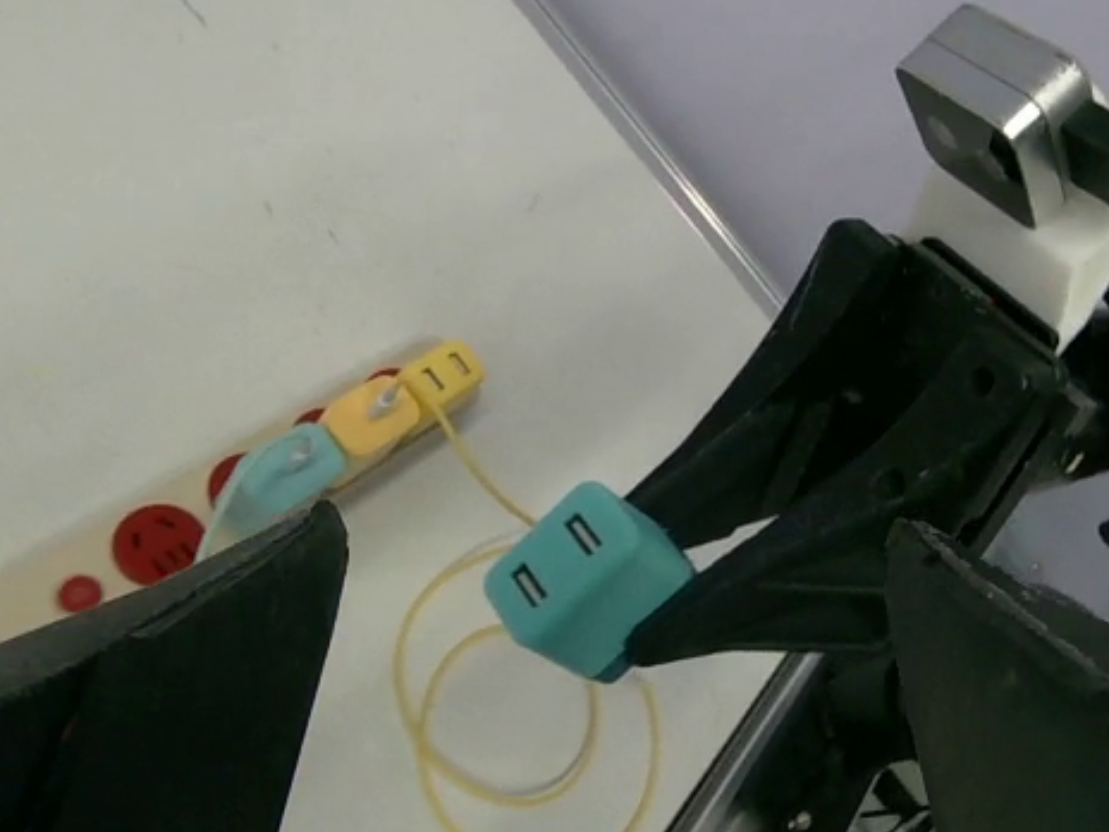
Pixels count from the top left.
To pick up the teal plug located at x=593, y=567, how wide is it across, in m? That'd be about 0.036 m.
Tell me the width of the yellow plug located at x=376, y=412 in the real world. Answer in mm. About 41 mm across.
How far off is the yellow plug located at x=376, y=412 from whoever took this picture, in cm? Looks like 41.3 cm.
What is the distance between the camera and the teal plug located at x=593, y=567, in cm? 22.4 cm from the camera.
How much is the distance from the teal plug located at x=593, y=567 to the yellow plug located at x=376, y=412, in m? The distance is about 0.221 m.
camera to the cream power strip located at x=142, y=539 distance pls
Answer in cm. The cream power strip located at x=142, y=539 sits about 38.8 cm away.
